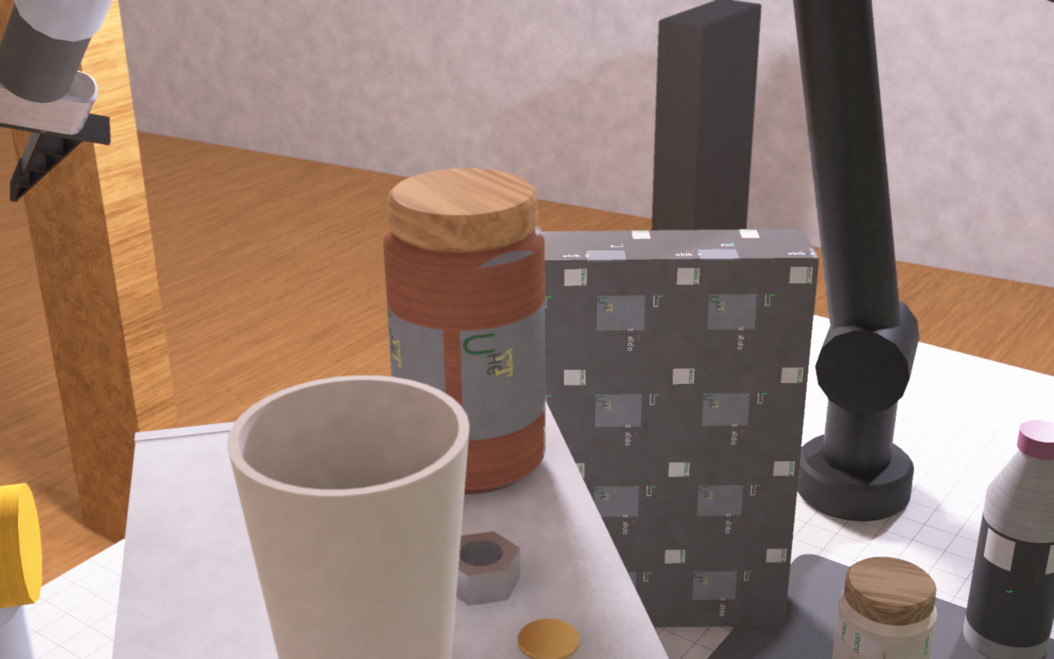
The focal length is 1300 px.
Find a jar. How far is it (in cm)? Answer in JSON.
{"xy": [473, 310], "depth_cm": 50.3}
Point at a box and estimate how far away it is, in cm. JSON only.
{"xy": [687, 406], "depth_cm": 87.3}
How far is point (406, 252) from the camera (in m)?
0.51
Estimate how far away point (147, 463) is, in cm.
57.0
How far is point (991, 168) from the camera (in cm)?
353.4
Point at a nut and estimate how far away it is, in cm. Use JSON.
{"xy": [487, 568], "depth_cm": 47.5}
